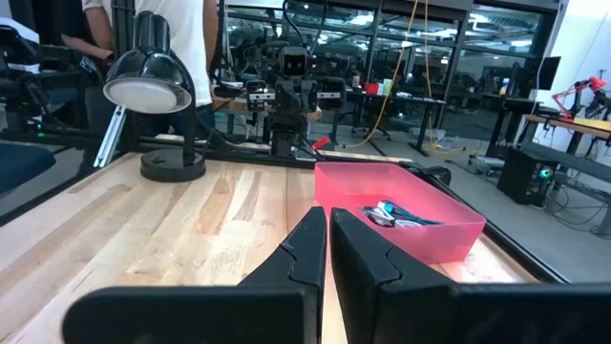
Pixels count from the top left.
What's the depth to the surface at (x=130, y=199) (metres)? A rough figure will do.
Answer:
0.51m
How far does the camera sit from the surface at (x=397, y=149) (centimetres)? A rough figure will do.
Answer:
457cm
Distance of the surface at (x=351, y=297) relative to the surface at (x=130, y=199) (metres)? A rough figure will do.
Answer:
0.53m
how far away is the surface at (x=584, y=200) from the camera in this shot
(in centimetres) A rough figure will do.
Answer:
312cm
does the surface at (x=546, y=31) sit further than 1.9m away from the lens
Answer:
yes
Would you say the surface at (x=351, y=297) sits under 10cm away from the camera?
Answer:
yes
